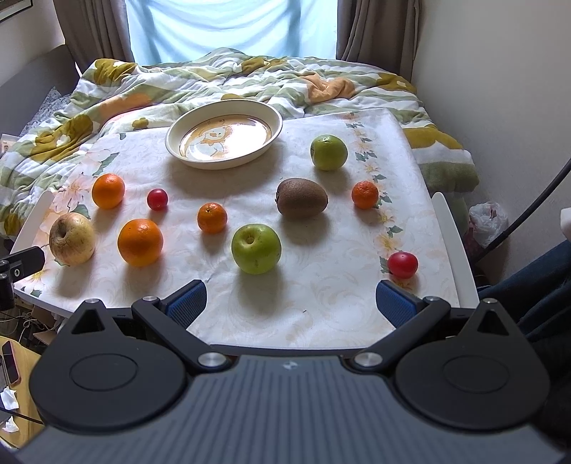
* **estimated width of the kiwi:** 6.3 cm
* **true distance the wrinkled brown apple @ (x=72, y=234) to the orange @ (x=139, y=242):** 10.6 cm
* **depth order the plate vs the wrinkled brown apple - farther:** the plate
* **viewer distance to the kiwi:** 31.4 cm
